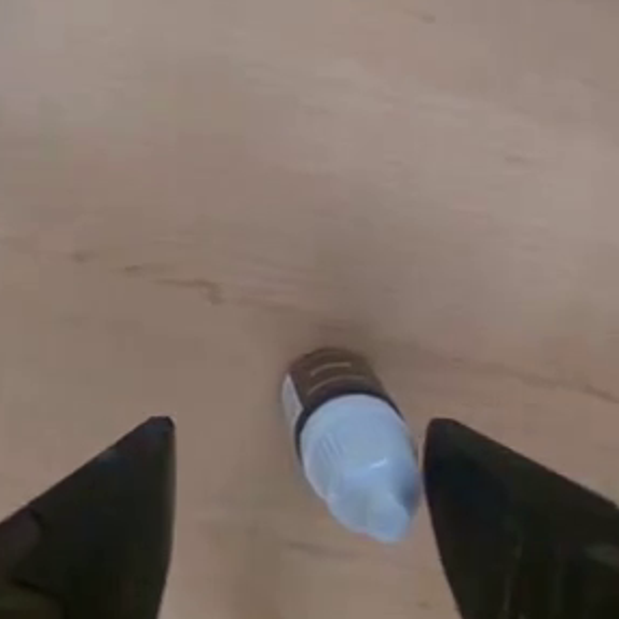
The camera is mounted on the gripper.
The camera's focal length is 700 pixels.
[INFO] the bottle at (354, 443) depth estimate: 9.7 centimeters
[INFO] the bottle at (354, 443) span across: 1.6 centimeters
